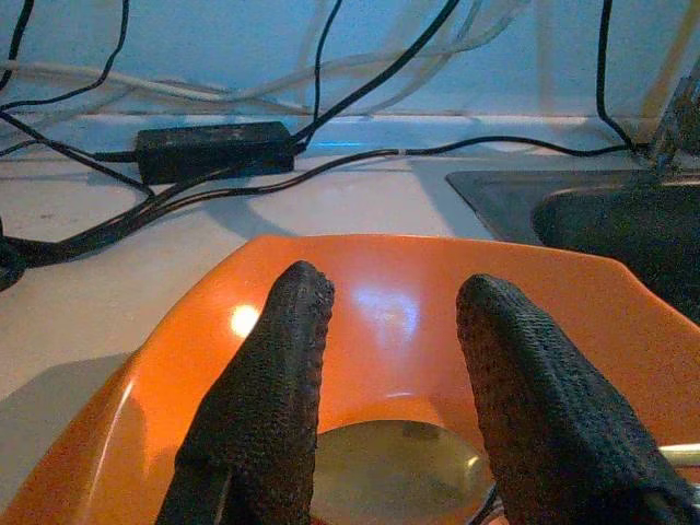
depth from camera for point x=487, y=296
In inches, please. 3.5 in
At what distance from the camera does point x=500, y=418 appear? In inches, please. 3.0 in
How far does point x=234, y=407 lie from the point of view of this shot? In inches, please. 2.4 in
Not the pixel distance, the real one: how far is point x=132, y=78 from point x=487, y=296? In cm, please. 40.1 cm
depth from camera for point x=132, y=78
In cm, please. 38.0 cm
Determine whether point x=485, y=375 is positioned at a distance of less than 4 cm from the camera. no
